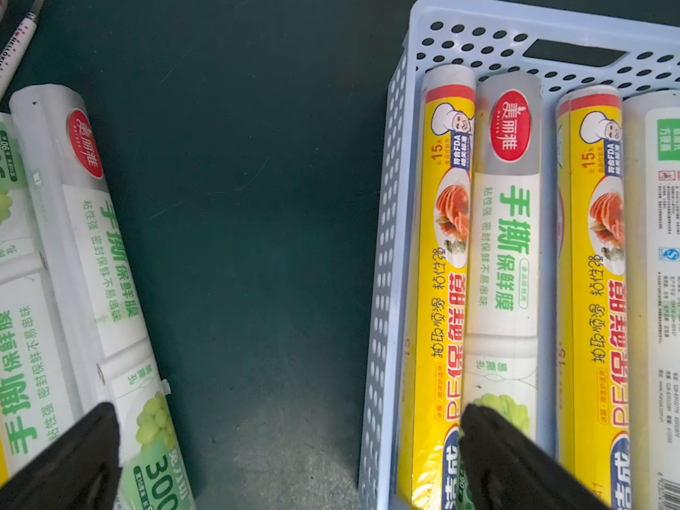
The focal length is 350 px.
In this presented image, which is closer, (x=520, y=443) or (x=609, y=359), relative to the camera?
(x=520, y=443)

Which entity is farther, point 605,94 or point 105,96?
point 605,94

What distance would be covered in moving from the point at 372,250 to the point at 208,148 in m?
0.154

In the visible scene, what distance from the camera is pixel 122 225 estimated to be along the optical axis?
0.259m

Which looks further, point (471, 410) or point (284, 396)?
point (284, 396)

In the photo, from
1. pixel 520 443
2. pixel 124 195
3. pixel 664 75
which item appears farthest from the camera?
pixel 664 75

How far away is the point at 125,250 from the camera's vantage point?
0.845 feet

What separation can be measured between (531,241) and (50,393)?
0.326 m

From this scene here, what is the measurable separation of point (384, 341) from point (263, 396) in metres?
0.106

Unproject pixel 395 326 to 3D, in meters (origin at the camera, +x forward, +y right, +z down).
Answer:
(0.204, 0.029, 0.037)

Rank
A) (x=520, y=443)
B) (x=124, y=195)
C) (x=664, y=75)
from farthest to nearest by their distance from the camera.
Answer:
(x=664, y=75) → (x=124, y=195) → (x=520, y=443)

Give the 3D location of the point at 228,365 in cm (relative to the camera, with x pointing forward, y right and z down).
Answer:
(26.4, -8.6, 7.8)

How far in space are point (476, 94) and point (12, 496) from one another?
320 millimetres

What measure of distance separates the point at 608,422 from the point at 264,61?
0.352 meters

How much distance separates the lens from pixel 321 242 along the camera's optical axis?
11.17 inches

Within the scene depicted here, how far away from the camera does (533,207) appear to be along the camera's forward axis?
0.874ft

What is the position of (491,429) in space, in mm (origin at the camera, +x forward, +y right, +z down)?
(92, 35, 38)

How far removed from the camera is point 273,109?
0.287 m

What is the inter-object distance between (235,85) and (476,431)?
0.935 feet

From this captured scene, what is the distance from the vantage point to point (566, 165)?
0.968 ft

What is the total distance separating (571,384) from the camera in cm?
27.5

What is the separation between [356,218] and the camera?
29.0 centimetres

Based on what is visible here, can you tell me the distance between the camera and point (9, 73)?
248mm
